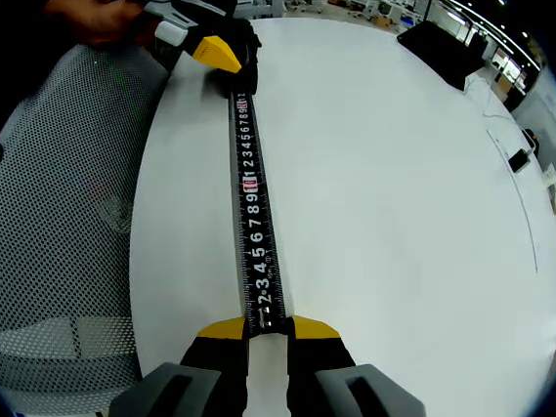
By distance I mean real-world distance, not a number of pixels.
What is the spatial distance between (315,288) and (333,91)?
0.712ft

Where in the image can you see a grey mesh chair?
(53, 212)

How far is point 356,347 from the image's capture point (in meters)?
0.116

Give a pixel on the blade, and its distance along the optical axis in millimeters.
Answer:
(254, 221), 131 millimeters

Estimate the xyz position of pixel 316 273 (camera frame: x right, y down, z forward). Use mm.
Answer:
(27, 45, 137)

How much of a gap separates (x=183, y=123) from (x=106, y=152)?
9.4cm

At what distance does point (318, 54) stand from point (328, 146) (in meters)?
0.206

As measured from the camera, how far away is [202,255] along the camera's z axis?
0.141 metres

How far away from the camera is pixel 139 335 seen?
0.112m

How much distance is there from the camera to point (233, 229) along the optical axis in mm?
148

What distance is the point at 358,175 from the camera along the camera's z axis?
0.169 metres

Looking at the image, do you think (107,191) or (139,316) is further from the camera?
(107,191)

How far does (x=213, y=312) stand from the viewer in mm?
125

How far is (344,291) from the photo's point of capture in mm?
133

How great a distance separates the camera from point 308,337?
0.081 metres

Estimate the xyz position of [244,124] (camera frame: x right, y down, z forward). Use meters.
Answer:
(-0.030, -0.077, 0.175)

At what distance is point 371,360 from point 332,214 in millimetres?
120

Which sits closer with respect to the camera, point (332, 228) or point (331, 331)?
point (331, 331)
